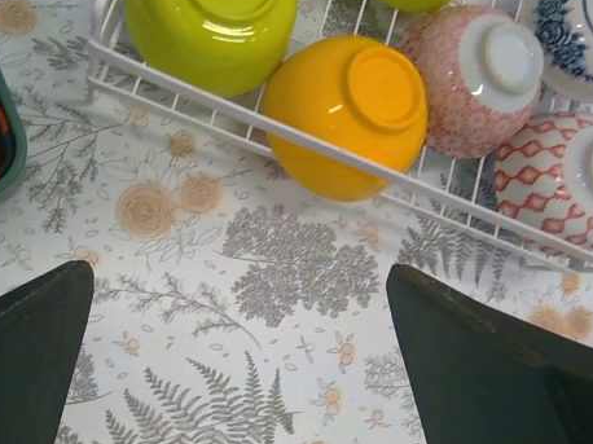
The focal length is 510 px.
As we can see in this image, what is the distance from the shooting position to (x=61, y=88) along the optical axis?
0.33m

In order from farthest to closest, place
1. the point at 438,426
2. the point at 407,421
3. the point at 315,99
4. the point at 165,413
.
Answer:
the point at 407,421, the point at 165,413, the point at 315,99, the point at 438,426

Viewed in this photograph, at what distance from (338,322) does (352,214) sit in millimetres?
86

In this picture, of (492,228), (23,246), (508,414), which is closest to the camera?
(508,414)

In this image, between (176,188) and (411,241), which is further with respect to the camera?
(411,241)

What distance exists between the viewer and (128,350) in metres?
0.34

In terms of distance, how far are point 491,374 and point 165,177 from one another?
29.9cm

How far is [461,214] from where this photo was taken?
45.2 centimetres

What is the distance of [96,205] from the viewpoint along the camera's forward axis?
1.106ft

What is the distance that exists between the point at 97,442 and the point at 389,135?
272mm

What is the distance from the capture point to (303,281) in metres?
0.39

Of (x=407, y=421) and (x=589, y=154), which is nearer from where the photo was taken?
(x=589, y=154)

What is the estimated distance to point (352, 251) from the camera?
40.9 centimetres

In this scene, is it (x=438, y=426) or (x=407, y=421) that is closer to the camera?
(x=438, y=426)

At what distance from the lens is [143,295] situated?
0.34 metres

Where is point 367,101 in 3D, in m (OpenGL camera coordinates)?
(0.040, 0.069, -0.294)

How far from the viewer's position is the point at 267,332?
1.238ft

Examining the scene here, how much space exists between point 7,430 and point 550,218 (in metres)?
0.38

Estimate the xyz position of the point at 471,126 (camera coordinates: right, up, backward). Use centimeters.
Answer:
(12.0, 6.6, -36.1)

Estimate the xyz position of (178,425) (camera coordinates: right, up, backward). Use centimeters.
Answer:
(-8.2, -14.1, -34.8)

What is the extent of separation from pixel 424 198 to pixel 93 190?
266 millimetres

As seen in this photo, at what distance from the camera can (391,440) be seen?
0.41 m

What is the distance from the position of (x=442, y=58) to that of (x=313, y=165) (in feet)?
0.40
